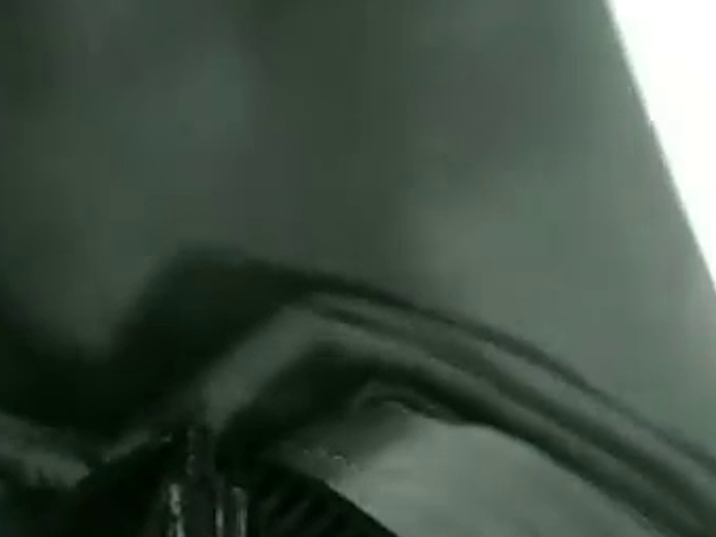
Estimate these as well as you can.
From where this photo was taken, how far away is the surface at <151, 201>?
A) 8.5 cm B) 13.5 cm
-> B)
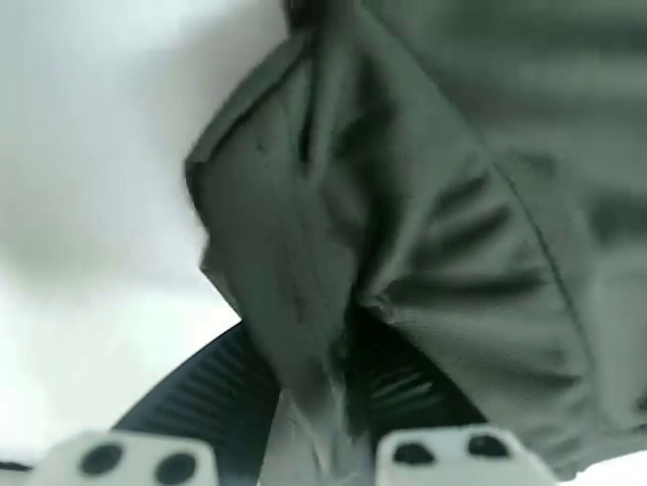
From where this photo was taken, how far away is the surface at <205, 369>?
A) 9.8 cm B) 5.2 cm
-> A)
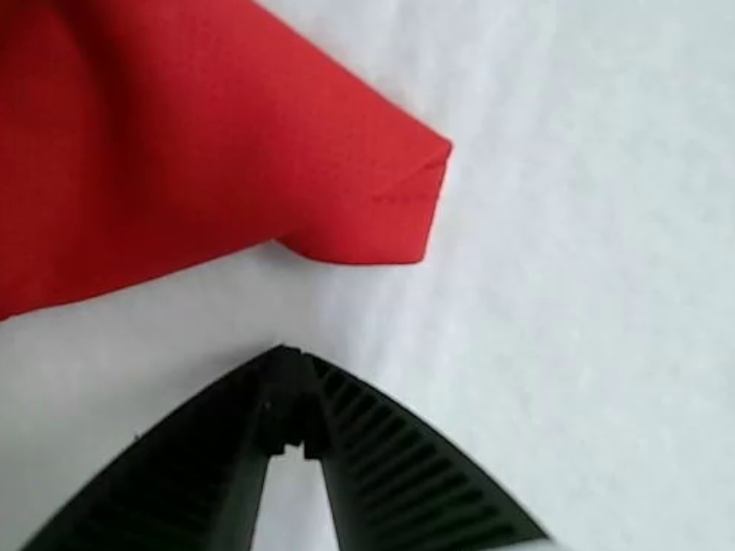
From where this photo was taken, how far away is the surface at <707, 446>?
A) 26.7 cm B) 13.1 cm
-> B)
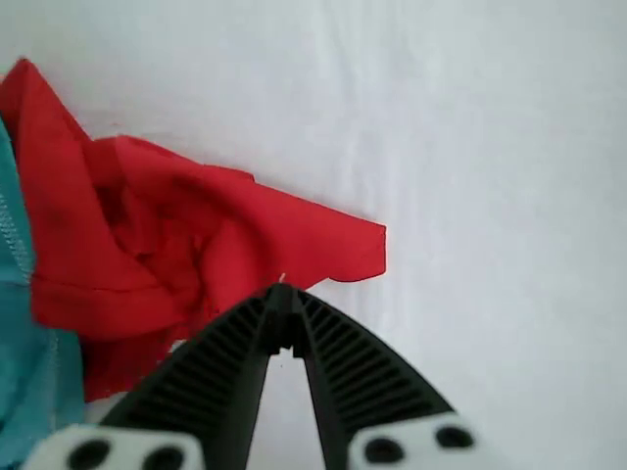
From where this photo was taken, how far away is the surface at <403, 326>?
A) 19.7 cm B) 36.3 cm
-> A)
